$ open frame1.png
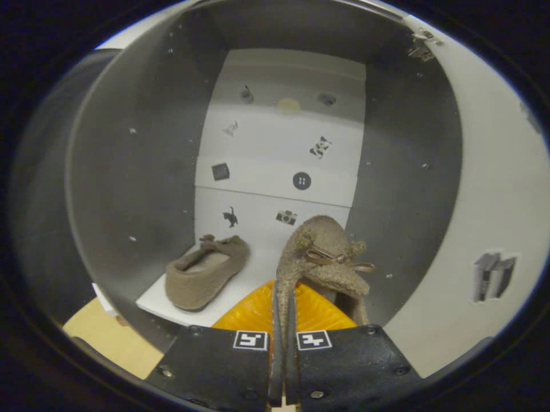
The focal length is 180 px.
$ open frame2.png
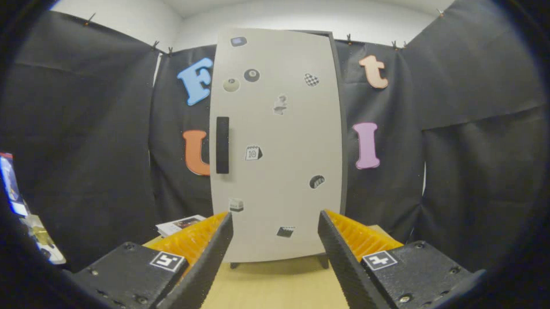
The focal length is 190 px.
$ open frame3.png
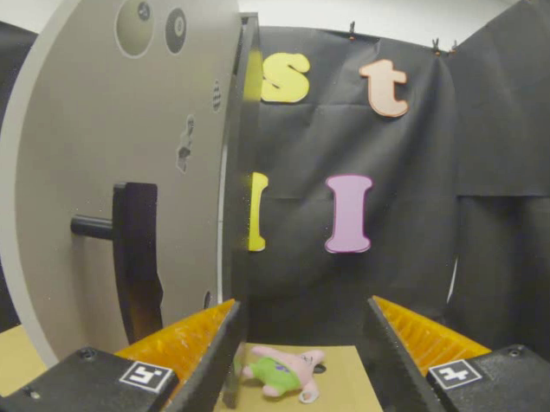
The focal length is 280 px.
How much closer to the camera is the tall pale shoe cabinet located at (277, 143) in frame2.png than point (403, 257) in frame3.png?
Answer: 0.443 m
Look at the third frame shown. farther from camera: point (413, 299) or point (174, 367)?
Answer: Point (413, 299)
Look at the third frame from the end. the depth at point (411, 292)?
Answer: 0.130 m
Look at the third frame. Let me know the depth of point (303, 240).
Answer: 0.982 m
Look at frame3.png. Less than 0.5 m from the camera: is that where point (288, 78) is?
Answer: No
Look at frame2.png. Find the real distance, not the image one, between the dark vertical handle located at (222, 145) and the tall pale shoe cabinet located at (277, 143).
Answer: 0.140 m
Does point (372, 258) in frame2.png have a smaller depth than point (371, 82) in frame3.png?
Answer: Yes
